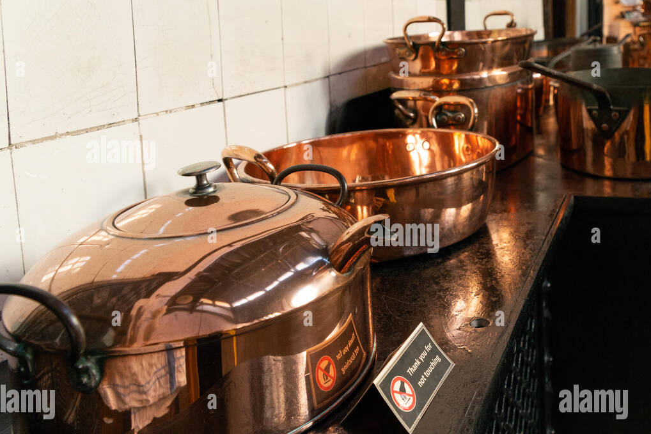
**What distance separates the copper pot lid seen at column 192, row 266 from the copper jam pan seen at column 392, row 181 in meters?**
0.41 m

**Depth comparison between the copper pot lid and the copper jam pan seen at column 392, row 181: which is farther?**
the copper jam pan

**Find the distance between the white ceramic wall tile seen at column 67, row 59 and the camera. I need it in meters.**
1.30 m

